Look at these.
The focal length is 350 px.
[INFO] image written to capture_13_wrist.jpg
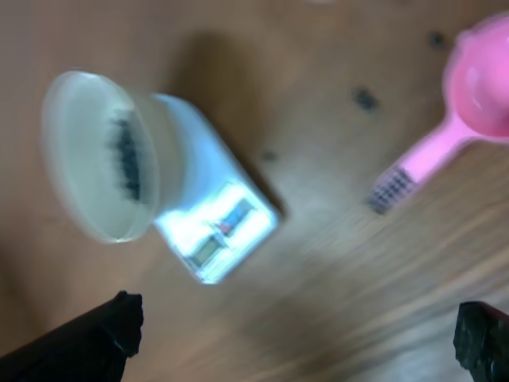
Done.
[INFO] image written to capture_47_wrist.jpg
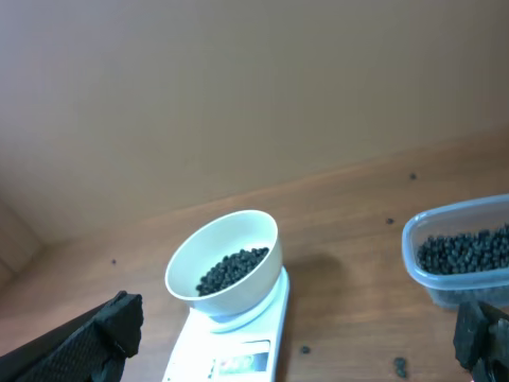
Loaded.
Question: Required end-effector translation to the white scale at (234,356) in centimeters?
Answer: 8.1 cm left / 28.8 cm down / 22.6 cm forward

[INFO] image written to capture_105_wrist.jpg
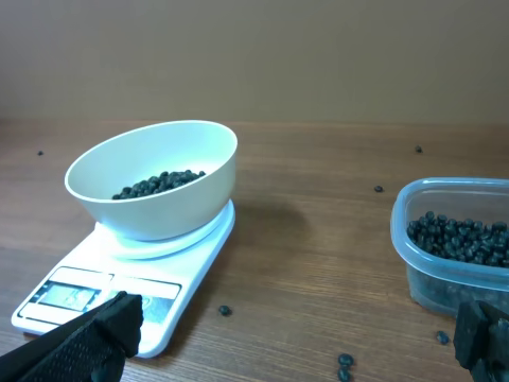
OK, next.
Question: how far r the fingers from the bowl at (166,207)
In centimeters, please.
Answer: ~23.1 cm

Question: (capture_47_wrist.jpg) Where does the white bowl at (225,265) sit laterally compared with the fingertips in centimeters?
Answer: 11.2 cm left

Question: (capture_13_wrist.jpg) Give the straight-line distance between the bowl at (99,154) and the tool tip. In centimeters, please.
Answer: ~39.7 cm

